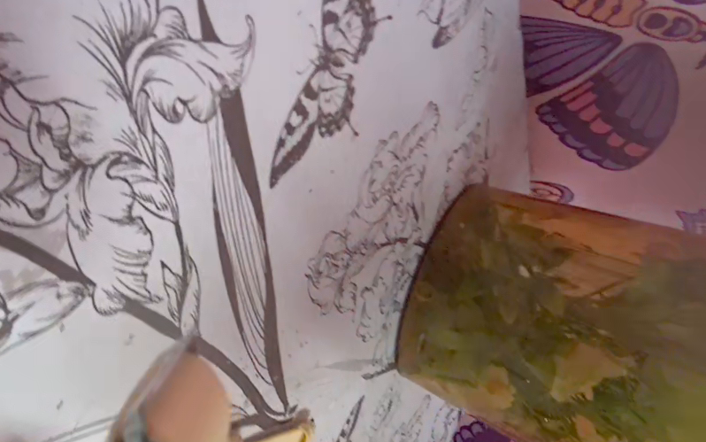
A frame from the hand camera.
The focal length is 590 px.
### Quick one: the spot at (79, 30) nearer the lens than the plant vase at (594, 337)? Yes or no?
yes

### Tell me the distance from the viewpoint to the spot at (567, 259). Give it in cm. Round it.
43cm

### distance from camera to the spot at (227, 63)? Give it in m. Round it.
0.19m

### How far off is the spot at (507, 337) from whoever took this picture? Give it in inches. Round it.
16in

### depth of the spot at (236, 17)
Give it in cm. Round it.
19cm

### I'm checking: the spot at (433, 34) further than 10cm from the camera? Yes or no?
yes

